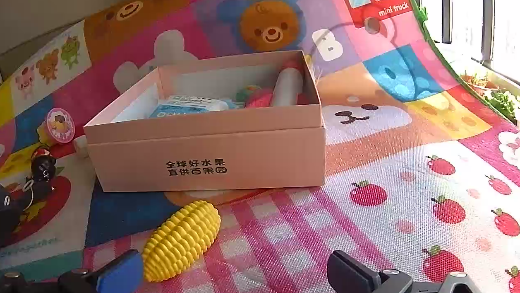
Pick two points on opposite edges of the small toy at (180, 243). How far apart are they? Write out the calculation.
Real span ≈ 2.9 cm
Edge pixels: (161, 224), (196, 259)
Span in pixels = √((196 - 161)² + (259 - 224)²) = 49 px
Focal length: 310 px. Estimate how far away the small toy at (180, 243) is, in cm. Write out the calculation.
Distance from the camera = focal length × real span / span in pixels = 310 × 2.9 / 49 = 18.3 cm
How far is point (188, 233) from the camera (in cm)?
17.9
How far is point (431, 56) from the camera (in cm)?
39.0
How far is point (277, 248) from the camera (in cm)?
19.0
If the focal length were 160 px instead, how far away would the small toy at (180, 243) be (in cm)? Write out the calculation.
Distance from the camera = focal length × real span / span in pixels = 160 × 2.9 / 49 = 9.5 cm
